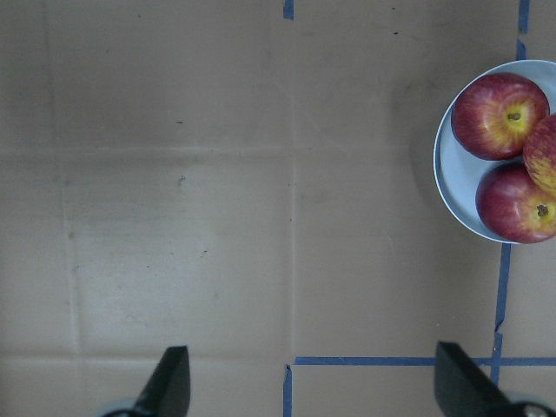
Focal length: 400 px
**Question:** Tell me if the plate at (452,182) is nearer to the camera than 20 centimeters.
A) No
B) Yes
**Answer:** A

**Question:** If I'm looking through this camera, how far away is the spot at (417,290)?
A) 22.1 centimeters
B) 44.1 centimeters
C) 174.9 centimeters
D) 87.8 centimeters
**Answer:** B

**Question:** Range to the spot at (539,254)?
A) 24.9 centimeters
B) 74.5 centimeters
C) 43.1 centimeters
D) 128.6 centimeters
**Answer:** C

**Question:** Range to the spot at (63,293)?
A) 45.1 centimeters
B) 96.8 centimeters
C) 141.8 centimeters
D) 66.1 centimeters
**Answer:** A

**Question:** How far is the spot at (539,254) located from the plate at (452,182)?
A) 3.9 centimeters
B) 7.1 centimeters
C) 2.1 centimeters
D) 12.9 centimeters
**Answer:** D

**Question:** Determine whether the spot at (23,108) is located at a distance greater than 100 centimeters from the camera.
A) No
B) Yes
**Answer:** A

